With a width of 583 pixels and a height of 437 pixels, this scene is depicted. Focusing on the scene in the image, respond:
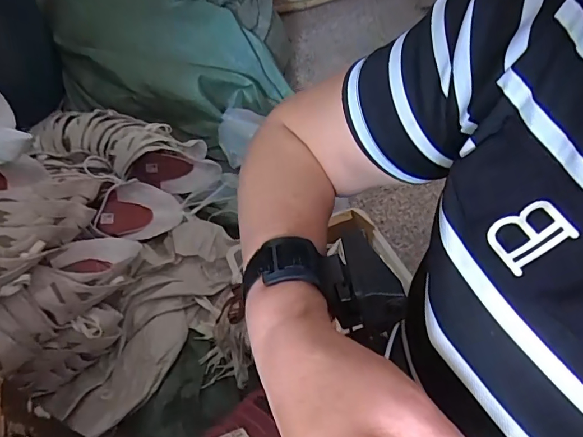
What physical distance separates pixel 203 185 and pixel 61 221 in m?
0.48

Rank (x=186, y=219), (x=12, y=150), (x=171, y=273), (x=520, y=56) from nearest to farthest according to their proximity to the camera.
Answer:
(x=520, y=56) < (x=12, y=150) < (x=171, y=273) < (x=186, y=219)

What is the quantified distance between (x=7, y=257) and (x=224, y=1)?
3.034ft

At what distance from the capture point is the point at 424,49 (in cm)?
26.6

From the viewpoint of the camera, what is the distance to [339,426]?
173 millimetres

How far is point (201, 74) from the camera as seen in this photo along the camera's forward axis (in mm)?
1114

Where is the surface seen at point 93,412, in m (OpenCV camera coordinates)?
(-0.346, 0.340, 0.770)

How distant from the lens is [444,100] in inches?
9.95

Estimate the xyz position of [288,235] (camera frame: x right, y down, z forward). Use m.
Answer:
(-0.002, 0.010, 0.272)

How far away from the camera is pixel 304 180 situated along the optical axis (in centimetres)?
31.7

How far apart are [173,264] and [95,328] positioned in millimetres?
219

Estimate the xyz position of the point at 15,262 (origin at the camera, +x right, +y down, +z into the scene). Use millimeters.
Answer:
(-365, 58, 583)

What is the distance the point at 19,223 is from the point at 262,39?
95.7 cm

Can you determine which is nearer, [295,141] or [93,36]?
[295,141]

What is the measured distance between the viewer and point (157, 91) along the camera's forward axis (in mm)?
1157

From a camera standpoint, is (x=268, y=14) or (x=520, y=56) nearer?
(x=520, y=56)

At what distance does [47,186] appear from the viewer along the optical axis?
63.7 cm

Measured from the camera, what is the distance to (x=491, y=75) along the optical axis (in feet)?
0.72

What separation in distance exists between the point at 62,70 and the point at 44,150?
268 mm

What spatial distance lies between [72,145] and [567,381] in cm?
110.2

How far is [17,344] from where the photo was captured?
629 mm

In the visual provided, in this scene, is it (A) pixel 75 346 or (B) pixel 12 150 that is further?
(A) pixel 75 346

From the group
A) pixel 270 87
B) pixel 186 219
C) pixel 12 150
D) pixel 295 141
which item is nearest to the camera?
pixel 295 141
